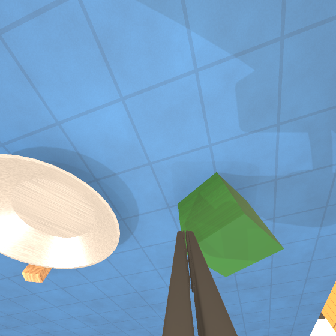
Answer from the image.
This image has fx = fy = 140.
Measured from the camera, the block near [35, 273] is 7.2 inches away.
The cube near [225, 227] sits 3.8 inches from the camera.
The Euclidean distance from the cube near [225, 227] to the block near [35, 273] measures 10.1 inches.
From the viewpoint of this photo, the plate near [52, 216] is 6.3 inches away.
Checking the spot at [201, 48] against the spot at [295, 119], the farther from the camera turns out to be the spot at [295, 119].
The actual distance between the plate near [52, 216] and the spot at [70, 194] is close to 1.8 inches.
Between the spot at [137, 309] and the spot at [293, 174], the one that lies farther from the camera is the spot at [137, 309].
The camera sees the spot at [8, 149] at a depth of 5.0 inches.
